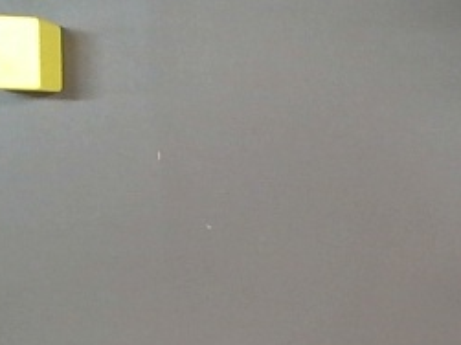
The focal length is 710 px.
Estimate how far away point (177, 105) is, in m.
0.55
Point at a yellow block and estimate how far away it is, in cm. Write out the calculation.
Position in the image: (13, 46)
Opposite edges: (16, 17), (16, 89)
Span in pixels = 89 - 17 = 72 px
Physical span ~ 4.9 cm
Depth = focal length * physical span / span in pixels = 710 * 4.9 / 72 = 48.3 cm
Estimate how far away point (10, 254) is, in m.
0.58
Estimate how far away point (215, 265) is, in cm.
57.2
